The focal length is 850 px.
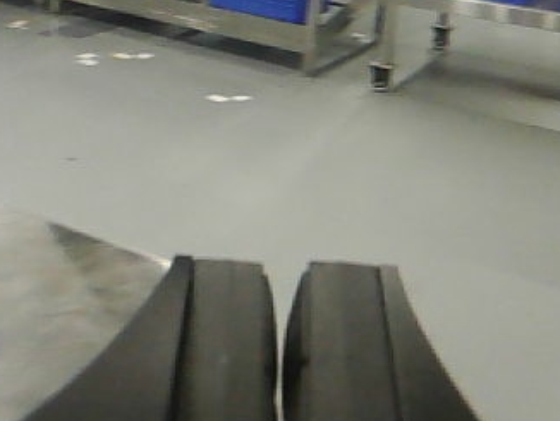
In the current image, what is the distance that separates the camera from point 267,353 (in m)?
0.100

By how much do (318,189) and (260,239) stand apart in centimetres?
30.0

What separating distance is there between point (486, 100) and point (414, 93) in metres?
0.238

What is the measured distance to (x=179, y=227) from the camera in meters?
1.965

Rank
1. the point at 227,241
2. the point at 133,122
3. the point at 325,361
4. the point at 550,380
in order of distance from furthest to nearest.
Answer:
1. the point at 133,122
2. the point at 227,241
3. the point at 550,380
4. the point at 325,361

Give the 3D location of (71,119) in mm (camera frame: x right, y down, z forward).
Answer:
(-604, -264, 2443)

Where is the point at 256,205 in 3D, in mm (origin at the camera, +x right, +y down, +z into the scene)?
(-55, -13, 2079)

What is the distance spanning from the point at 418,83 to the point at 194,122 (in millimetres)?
859

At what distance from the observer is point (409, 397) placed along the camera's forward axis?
9.1 centimetres

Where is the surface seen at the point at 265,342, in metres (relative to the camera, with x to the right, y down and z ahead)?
(-0.002, 0.015, 0.101)

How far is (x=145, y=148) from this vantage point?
2.314m

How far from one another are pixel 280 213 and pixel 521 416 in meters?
0.767

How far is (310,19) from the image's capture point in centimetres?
280.0

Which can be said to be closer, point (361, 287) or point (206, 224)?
point (361, 287)

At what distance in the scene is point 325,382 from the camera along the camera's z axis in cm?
9.2

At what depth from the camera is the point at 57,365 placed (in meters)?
0.397

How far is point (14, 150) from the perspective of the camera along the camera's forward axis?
2.250m

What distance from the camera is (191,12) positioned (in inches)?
116.82

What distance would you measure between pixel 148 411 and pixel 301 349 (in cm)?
2.1

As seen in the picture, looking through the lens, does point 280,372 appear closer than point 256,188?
Yes

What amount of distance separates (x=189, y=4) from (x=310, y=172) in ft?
3.375

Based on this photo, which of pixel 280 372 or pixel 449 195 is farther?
pixel 449 195

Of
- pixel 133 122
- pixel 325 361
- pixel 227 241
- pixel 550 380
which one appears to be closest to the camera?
pixel 325 361
